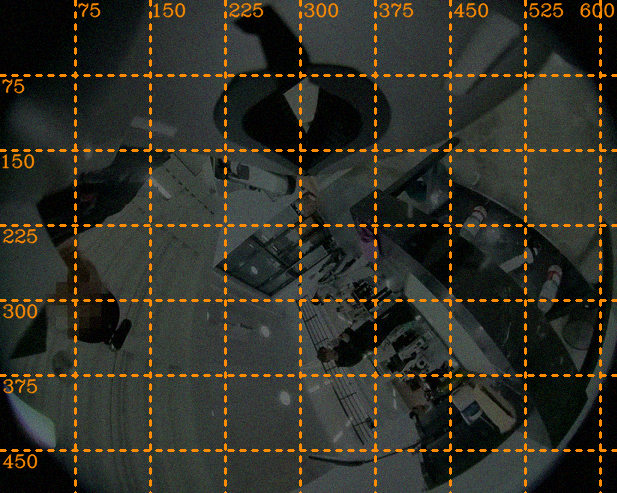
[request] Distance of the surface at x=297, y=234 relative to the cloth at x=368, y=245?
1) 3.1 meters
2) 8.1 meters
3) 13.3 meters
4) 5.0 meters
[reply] 4
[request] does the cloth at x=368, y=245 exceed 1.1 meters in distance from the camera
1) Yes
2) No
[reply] 2
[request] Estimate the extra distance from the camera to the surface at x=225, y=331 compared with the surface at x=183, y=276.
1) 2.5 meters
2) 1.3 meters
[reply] 1
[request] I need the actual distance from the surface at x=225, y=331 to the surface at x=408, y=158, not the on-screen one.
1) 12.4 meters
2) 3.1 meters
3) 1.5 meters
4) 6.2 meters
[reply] 4
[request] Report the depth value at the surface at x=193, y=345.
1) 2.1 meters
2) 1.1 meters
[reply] 2
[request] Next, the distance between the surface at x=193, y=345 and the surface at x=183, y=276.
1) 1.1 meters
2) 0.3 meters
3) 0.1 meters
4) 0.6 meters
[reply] 1
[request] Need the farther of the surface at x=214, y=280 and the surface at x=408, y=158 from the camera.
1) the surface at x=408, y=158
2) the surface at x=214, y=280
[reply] 2
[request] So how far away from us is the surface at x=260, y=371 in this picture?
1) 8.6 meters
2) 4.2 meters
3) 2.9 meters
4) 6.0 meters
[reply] 2
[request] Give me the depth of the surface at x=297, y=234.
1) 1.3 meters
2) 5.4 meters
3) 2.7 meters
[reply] 2
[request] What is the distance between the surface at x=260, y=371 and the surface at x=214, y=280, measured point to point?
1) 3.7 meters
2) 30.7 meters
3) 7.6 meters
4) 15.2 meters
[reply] 1
